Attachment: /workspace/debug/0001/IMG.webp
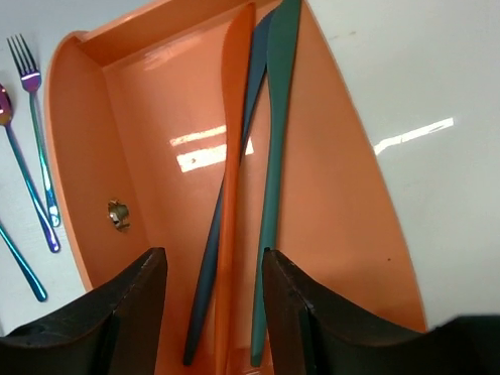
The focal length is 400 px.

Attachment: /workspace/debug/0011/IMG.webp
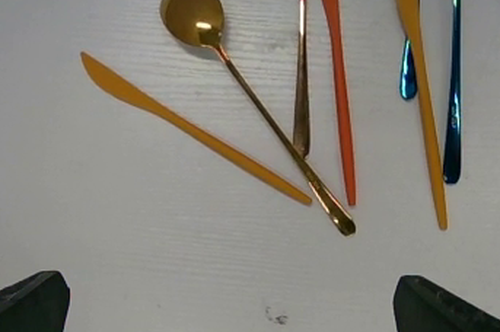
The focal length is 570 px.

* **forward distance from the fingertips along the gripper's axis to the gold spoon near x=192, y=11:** 26.3 centimetres
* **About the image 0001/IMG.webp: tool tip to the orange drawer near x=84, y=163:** 6.7 centimetres
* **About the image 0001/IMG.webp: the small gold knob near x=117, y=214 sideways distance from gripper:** 4.3 centimetres left
